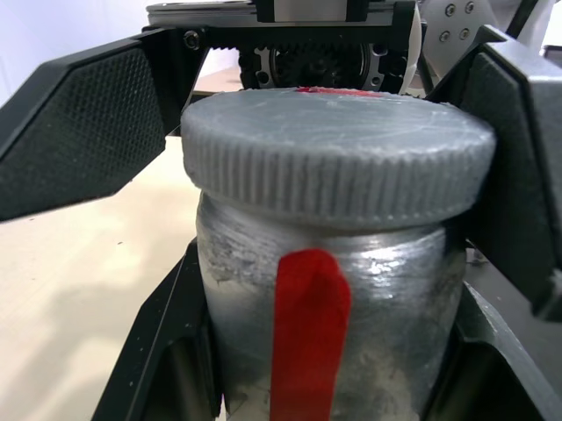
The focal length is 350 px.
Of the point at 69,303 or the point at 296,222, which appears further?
the point at 69,303

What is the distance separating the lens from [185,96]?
10.6 centimetres

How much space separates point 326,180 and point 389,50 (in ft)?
0.242

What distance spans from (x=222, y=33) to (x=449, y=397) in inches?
4.17

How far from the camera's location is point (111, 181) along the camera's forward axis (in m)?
0.071

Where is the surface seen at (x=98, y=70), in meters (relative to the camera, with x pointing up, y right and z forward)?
(0.027, -0.034, 0.064)

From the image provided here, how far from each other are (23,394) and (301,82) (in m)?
0.252

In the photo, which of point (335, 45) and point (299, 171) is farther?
point (335, 45)

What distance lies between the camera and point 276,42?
3.98 inches

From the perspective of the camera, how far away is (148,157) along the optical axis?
0.270 feet

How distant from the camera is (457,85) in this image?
7.4 centimetres

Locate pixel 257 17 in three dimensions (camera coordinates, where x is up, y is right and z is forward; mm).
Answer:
(55, -7, 96)

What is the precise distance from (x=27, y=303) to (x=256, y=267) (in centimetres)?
30.8

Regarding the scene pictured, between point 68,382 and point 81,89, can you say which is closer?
point 81,89

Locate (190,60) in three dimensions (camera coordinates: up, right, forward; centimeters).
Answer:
(4.5, -2.7, 10.1)

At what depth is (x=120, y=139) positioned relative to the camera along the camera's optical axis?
72 mm

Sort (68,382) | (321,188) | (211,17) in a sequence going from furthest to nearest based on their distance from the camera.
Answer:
(68,382), (211,17), (321,188)

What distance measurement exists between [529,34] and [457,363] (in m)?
0.216

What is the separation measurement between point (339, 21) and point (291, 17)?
0.043 ft

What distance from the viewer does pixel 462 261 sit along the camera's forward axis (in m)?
0.061

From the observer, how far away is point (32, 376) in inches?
8.79

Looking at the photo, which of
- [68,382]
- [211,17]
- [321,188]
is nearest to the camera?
[321,188]

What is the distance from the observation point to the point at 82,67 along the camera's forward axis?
0.201ft
